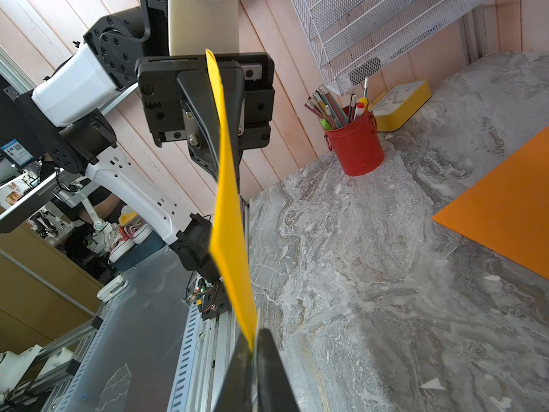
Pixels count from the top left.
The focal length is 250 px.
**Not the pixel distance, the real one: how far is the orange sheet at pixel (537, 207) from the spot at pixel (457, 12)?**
About 16.9 inches.

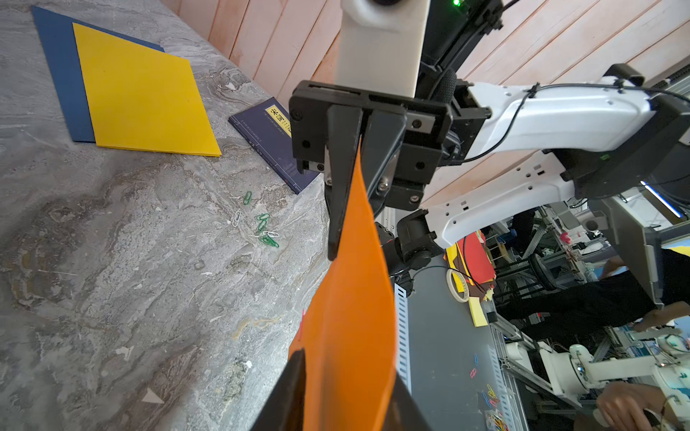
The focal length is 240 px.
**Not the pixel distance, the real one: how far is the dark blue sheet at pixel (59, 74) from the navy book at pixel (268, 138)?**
About 10.9 inches.

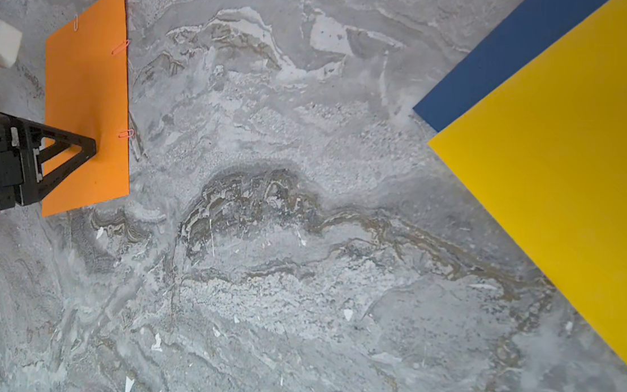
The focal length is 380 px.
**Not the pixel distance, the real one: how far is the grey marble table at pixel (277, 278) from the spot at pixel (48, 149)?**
About 8.5 inches.

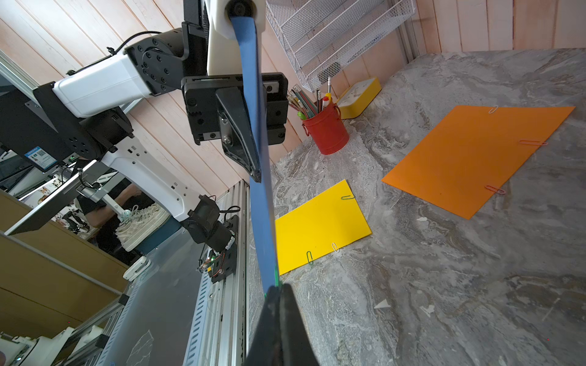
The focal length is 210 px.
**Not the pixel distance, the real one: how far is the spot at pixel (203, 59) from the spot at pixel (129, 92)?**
About 5.6 inches.

